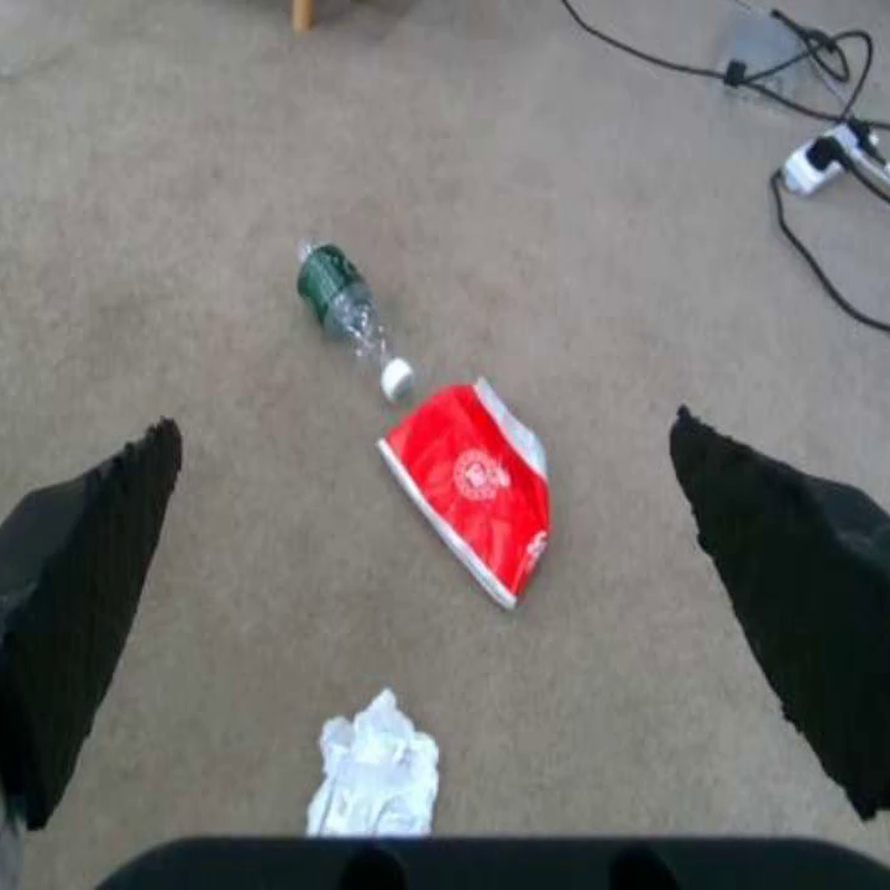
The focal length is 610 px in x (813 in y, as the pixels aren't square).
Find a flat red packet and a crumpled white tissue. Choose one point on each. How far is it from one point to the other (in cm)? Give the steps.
Flat red packet: at (471, 490), depth ≈ 52.7 cm
Crumpled white tissue: at (375, 769), depth ≈ 40.7 cm
Offset in the image plane ≈ 15.9 cm
Depth offset = 52.7 - 40.7 = 12.0 cm
Total distance = sqrt(offset in the image plane^2 + depth offset^2) = sqrt(15.9^2 + 12.0^2) = 19.9 cm
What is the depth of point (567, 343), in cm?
69.4
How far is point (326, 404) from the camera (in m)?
0.607
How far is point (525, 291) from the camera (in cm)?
74.1
